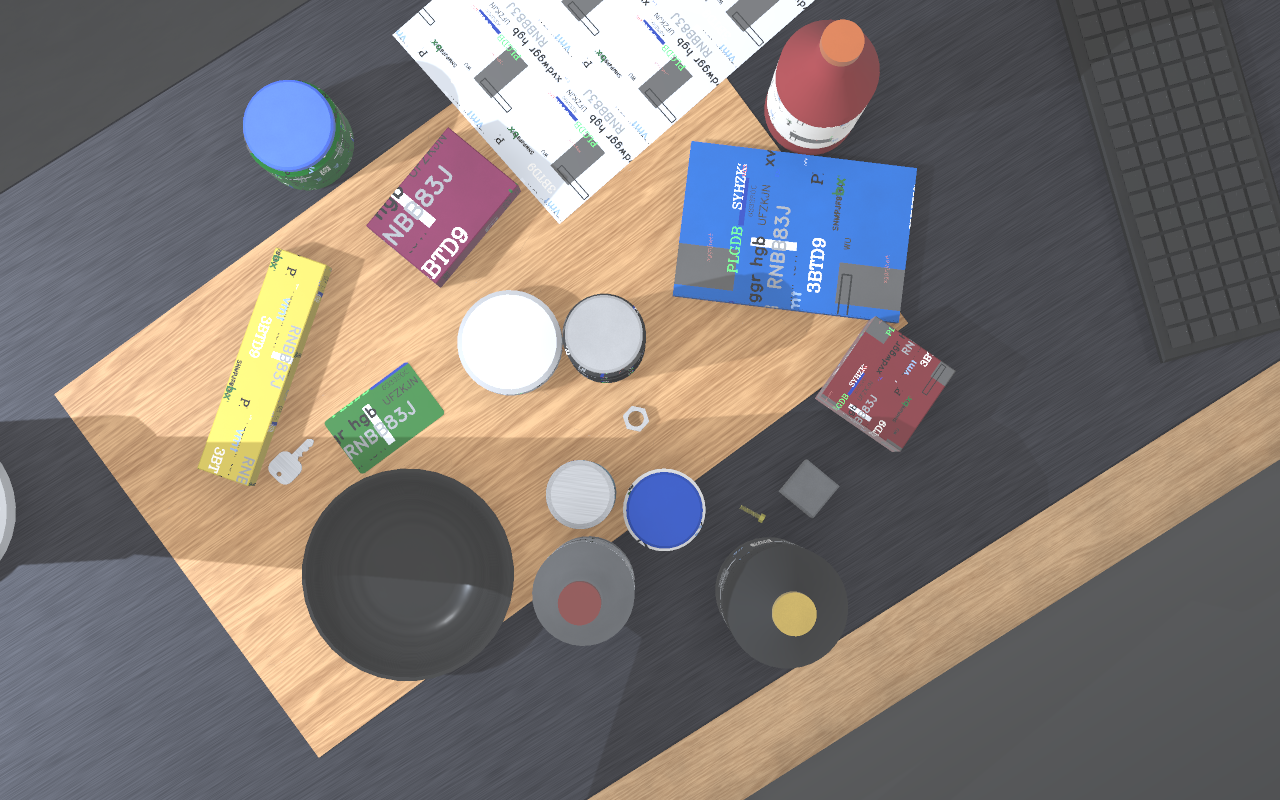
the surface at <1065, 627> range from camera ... 2.45 meters
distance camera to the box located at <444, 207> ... 1.83 meters
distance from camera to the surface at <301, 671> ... 1.86 meters
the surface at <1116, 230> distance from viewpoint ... 1.88 meters
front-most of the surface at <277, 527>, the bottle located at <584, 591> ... The bottle located at <584, 591>
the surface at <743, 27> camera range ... 1.88 meters
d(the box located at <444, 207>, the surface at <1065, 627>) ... 0.96 meters
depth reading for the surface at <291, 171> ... 1.78 meters
